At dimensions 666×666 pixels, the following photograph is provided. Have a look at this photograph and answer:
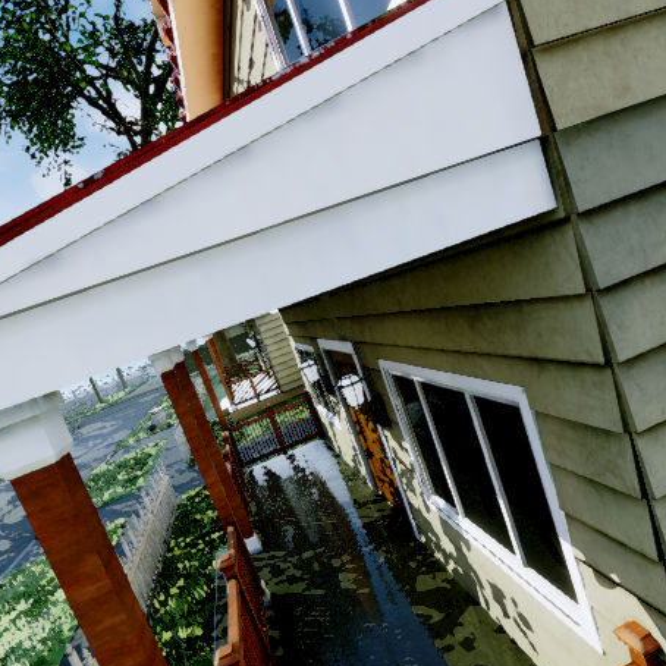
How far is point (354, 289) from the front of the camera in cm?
399

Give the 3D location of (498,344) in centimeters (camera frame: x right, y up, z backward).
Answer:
(74, -6, -216)

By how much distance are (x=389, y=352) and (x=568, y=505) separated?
6.02 ft

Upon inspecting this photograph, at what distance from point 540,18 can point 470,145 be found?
16.7 inches

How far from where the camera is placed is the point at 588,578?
211cm

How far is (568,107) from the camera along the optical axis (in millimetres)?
1505

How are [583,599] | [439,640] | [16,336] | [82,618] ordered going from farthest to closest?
[439,640] > [583,599] > [82,618] > [16,336]

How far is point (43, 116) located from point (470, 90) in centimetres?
3340

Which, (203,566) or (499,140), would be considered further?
(203,566)

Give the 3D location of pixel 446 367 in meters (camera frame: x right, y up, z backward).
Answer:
(0.66, -0.21, -2.78)

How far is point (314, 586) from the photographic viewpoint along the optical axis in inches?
183

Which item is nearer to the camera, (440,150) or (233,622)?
(440,150)

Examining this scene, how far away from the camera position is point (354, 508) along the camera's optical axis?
6048mm

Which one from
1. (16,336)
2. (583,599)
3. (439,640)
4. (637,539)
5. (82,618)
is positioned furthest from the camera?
(439,640)

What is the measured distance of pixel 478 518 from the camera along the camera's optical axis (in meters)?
3.26

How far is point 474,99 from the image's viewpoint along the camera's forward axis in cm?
146

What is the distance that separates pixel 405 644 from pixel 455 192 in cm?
354

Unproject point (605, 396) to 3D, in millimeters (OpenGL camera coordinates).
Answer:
(935, -226, -1639)

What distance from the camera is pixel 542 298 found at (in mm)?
1793

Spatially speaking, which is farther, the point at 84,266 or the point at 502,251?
the point at 502,251

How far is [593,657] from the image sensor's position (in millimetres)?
2306

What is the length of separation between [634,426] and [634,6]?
4.30 feet

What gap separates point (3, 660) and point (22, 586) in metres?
2.57
